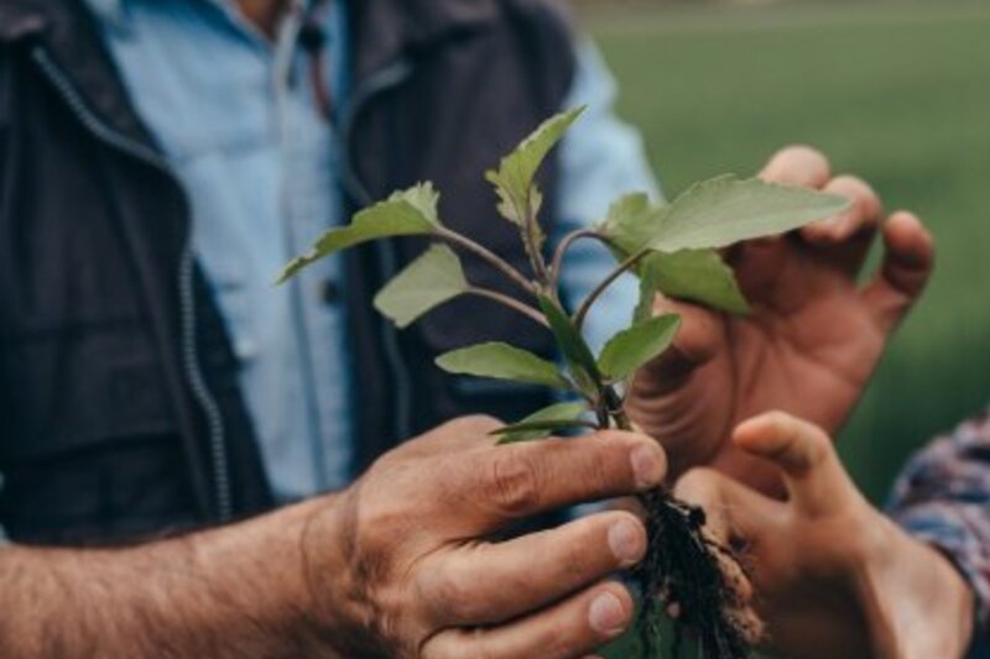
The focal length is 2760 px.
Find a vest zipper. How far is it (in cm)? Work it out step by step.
Position in the image: (185, 278)
Opposite edges: (45, 50), (234, 512)
Size in the image = sqrt((234 - 45)^2 + (512 - 50)^2) = 499 px
Real size ≈ 19.5 cm
Distance from the camera = focal length * real size / size in the image = 2760 * 19.5 / 499 = 107.9 cm
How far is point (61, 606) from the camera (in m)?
0.967
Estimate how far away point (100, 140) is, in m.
1.065
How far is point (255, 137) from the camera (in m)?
1.132
